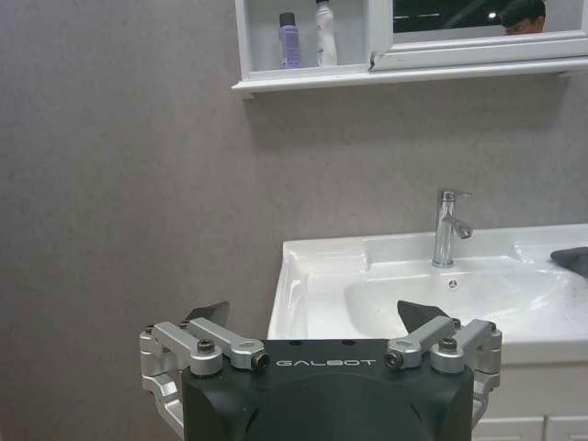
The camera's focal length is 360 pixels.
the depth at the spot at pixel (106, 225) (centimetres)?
about 96.0cm
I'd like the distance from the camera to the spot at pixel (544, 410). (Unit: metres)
about 0.522m
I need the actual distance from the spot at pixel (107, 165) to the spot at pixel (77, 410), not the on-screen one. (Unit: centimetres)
about 75.6cm
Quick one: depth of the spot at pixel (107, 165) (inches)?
about 36.4in
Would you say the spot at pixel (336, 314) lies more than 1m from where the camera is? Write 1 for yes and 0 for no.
0
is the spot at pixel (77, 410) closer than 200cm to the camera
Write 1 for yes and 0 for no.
1
